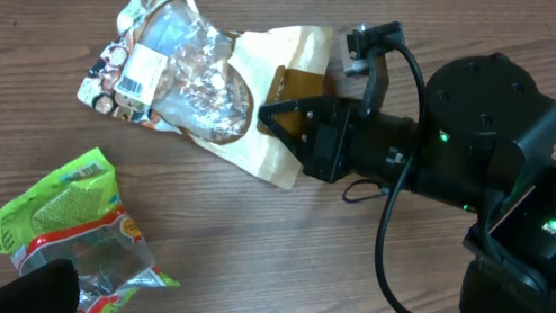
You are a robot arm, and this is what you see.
Operator: depth from camera for the white barcode label at x=133, y=70
A: 326 millimetres B: 35 millimetres C: 73 millimetres D: 154 millimetres
Robot: A
Operator: What's farther from the viewpoint: pixel x=115, y=285 or pixel x=226, y=260?
A: pixel x=115, y=285 B: pixel x=226, y=260
Robot: B
Operator: Next: depth of pixel x=155, y=162 minus depth of pixel x=535, y=157.
A: 112 millimetres B: 232 millimetres C: 77 millimetres D: 161 millimetres
Robot: D
